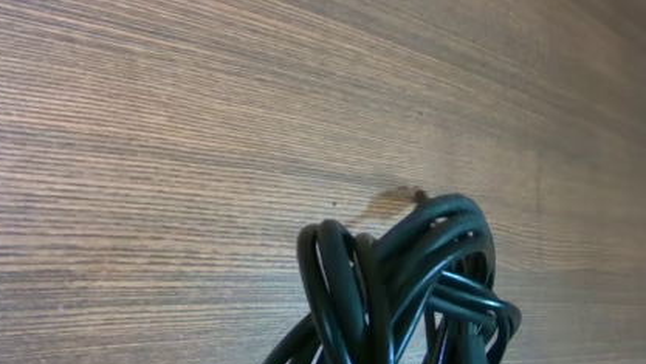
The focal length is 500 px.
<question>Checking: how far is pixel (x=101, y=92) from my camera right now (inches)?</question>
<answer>9.4 inches</answer>
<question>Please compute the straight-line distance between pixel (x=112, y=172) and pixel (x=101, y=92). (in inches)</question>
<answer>1.4 inches</answer>
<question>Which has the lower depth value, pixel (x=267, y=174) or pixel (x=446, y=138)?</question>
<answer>Pixel (x=267, y=174)</answer>
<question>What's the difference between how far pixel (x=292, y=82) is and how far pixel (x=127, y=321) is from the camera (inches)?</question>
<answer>2.7 inches</answer>
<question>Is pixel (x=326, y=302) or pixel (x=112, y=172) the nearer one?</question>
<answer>Pixel (x=326, y=302)</answer>
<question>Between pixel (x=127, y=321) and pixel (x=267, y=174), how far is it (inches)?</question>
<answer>3.9 inches</answer>
